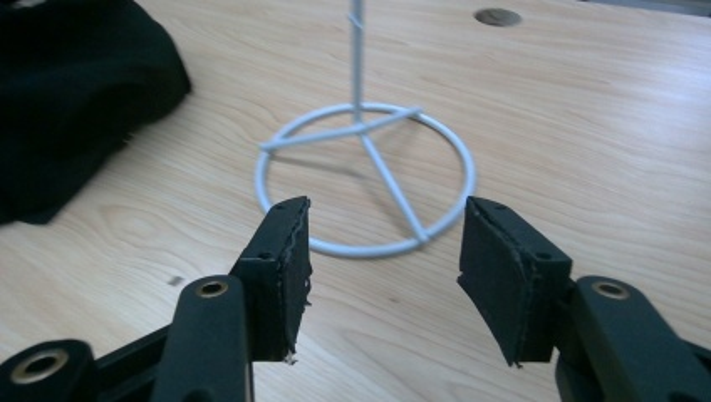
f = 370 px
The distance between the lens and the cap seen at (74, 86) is 9 in.
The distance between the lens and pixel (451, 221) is 8 in.
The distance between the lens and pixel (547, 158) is 9 in.
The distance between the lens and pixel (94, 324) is 7 in.
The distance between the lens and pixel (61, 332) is 7 in.
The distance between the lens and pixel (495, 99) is 11 in.
